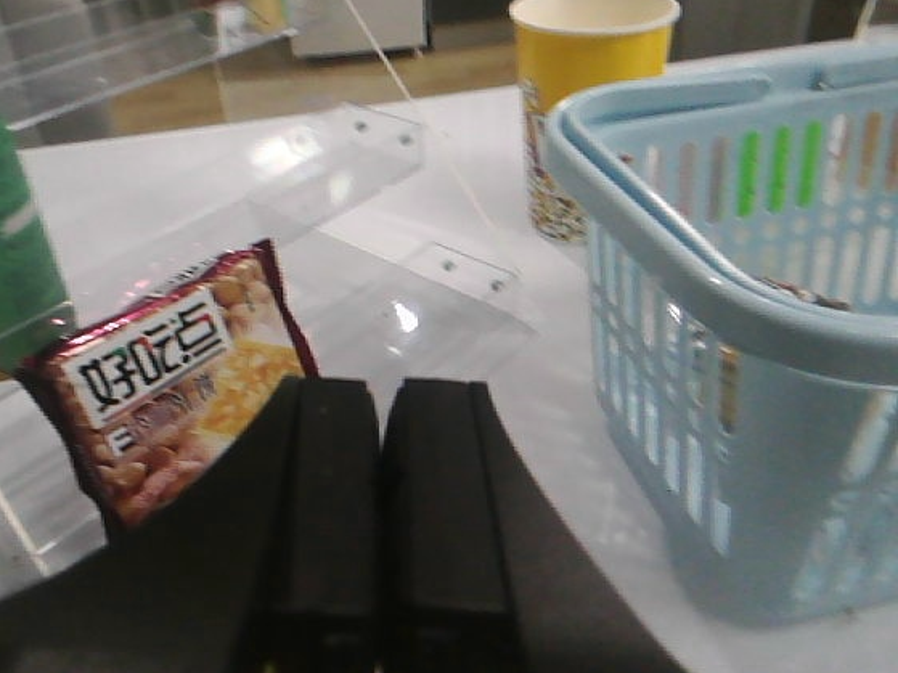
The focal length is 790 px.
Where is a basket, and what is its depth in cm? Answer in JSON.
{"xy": [728, 187], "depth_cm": 44.9}
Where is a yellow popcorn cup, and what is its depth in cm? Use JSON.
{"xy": [585, 36], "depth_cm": 54.2}
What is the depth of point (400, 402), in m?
0.106
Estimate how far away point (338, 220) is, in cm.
71.5
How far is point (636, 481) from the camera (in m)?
0.431
